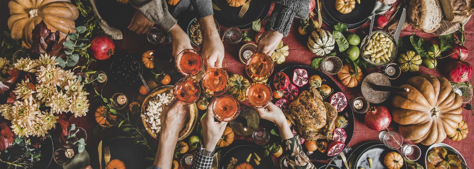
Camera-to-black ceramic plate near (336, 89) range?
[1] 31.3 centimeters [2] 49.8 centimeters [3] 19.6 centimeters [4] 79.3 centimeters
[4] 79.3 centimeters
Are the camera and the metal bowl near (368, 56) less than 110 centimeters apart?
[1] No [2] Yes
[2] Yes
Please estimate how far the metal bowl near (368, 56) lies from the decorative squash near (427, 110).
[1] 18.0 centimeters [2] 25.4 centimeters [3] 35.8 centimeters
[2] 25.4 centimeters
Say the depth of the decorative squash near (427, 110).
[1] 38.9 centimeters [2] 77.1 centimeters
[2] 77.1 centimeters
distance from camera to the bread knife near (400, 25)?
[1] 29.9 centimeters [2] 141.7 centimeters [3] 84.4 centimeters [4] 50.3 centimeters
[3] 84.4 centimeters
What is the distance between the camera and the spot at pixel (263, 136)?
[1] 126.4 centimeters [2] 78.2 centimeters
[2] 78.2 centimeters
